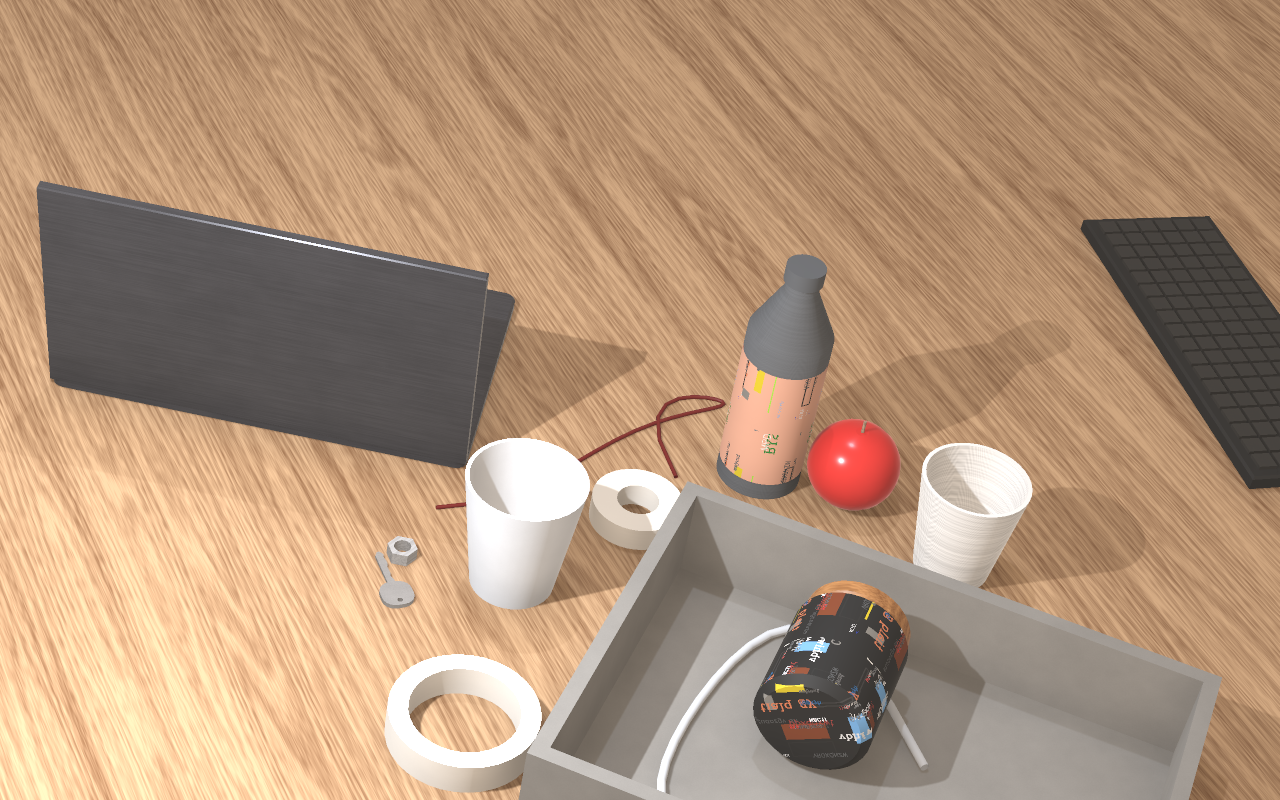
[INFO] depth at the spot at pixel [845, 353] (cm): 205
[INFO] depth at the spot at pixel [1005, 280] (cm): 217
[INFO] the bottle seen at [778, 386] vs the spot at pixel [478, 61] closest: bottle seen at [778, 386]
